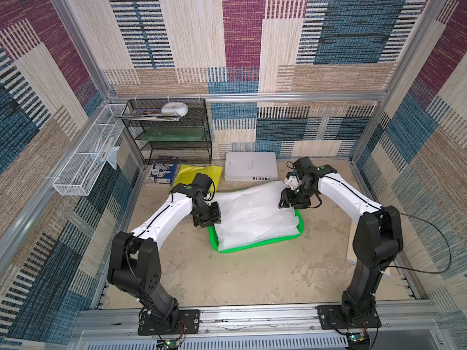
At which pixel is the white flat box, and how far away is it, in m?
(240, 166), 1.154 m
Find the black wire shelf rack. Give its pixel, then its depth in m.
(173, 131), 1.087 m
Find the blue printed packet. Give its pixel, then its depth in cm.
(163, 173), 113.9 cm
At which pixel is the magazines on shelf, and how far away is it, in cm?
(150, 113), 94.4 cm
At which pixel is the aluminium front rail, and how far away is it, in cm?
(266, 327), 73.9 cm
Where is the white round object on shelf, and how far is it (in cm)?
(181, 109), 90.1 cm
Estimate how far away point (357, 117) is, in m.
1.072
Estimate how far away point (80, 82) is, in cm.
79.8
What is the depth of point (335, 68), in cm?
88.3
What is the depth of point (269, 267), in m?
0.873
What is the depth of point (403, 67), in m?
0.857
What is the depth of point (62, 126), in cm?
71.5
